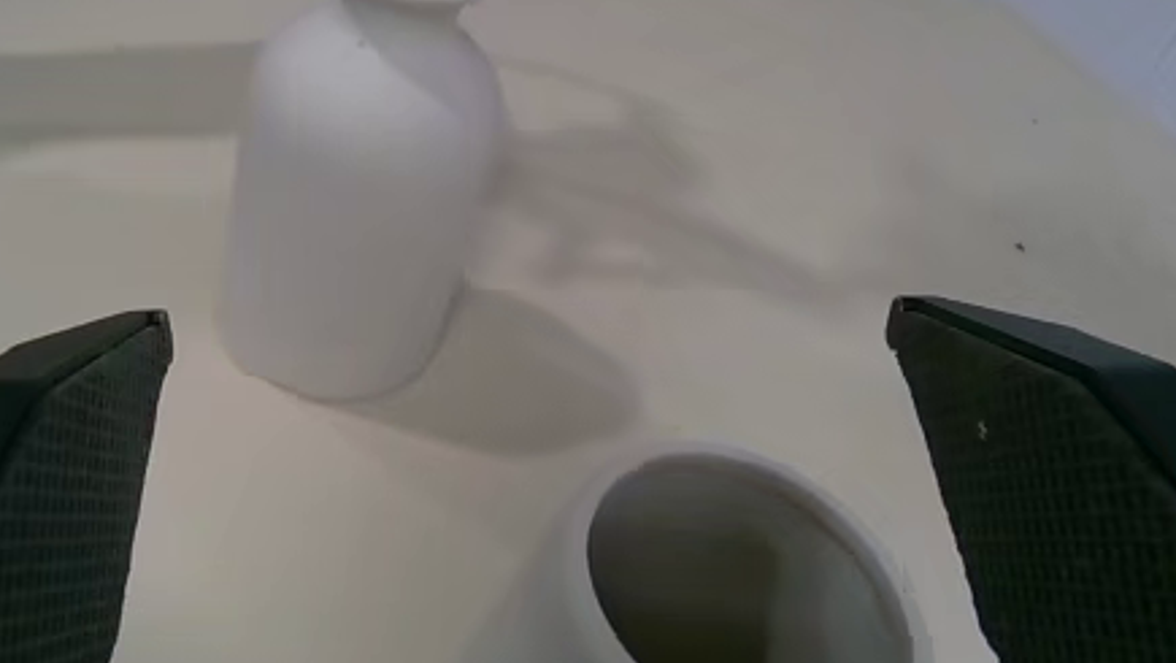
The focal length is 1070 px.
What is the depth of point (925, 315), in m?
0.097
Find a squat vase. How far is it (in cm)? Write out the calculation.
Pixel: (366, 169)
Edge pixels: (245, 123), (485, 199)
Size in pixels = sqrt((485 - 245)^2 + (199 - 123)^2) = 252 px
True size ≈ 7.0 cm
Depth = focal length * true size / size in pixels = 1070 * 7.0 / 252 = 29.7 cm
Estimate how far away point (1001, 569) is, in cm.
8.4
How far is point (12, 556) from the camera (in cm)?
6.7
